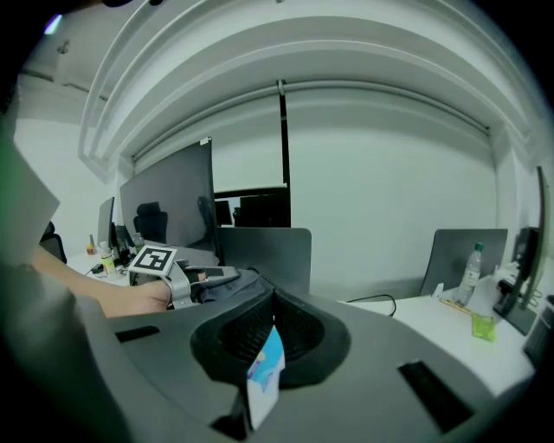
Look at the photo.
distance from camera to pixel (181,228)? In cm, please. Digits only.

28.4

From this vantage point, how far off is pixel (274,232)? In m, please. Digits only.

0.369

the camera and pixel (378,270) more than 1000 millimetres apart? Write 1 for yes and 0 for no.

0

